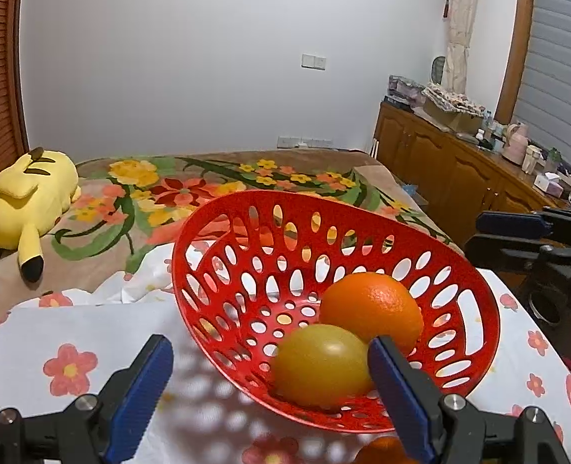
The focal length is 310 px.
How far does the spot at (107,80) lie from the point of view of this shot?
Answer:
Estimated at 1.490 metres.
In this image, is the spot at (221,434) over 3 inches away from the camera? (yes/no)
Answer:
Yes
